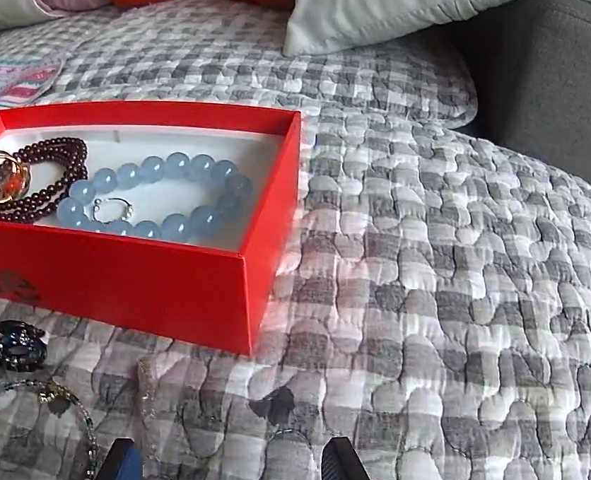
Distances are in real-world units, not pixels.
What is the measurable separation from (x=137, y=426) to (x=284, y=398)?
0.06 m

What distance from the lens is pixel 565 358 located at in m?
0.17

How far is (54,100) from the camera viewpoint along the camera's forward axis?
0.34 meters

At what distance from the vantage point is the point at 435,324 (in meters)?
0.18

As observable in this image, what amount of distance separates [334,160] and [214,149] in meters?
0.09

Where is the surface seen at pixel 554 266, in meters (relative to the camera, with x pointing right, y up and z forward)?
(0.144, -0.007, 0.211)

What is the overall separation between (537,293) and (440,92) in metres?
0.25

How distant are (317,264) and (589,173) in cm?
28.8

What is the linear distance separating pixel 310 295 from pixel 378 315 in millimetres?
31

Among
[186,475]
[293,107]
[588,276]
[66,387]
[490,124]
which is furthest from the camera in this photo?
[490,124]

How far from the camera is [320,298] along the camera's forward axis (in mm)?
187

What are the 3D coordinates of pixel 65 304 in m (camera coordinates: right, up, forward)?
(-0.100, -0.025, 0.170)

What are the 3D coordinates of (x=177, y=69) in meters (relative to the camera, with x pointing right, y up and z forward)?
(-0.109, 0.175, 0.400)

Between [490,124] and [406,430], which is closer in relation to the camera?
[406,430]

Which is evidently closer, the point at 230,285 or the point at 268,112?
the point at 230,285

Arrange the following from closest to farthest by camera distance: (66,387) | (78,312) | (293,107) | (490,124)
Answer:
(66,387), (78,312), (293,107), (490,124)

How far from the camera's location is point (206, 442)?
13.9 centimetres

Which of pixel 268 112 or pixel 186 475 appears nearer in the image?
pixel 186 475

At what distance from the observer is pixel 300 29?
0.40 m

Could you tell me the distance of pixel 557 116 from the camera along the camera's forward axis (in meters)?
0.30

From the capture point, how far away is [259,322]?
0.17 meters

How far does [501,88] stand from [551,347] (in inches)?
9.76

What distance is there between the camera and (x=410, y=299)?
19.1 cm
